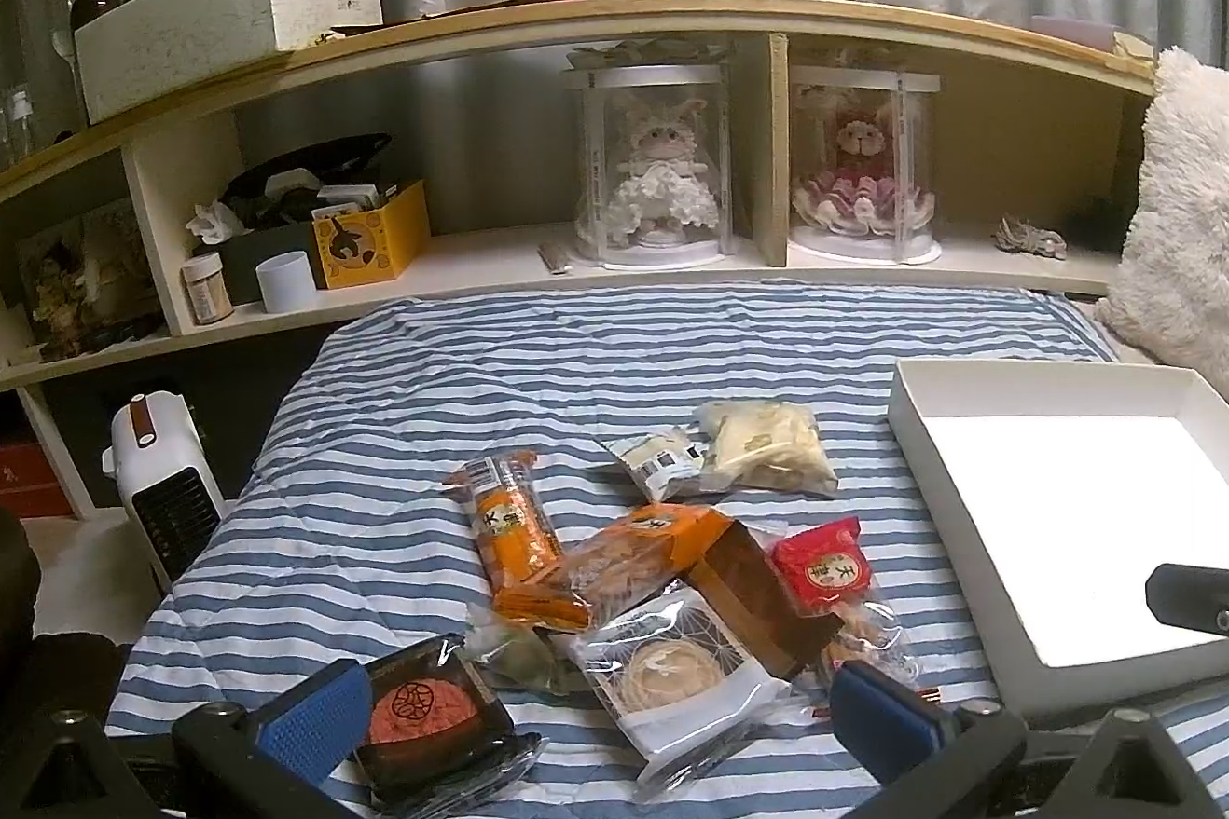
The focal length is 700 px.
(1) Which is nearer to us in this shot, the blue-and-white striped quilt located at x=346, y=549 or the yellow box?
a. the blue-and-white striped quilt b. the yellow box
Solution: a.
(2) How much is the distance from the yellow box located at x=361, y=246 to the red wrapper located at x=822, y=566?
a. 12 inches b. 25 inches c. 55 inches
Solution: b.
